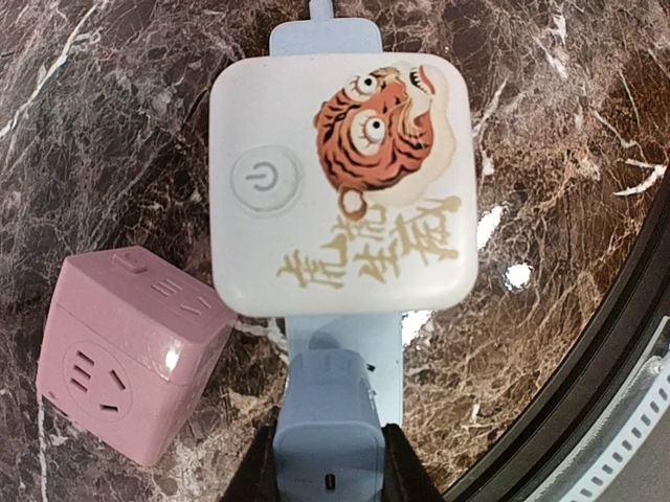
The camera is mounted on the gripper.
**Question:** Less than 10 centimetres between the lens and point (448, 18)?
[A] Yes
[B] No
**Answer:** [B]

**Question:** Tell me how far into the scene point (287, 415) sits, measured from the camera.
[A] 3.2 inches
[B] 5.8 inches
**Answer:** [A]

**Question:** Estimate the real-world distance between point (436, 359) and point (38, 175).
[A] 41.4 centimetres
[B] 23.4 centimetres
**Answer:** [B]

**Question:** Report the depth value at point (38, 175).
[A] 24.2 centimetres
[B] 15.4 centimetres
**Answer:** [B]

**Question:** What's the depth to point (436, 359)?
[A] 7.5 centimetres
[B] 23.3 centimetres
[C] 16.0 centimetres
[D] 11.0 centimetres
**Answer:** [C]

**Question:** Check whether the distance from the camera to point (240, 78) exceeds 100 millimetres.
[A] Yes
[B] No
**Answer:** [B]

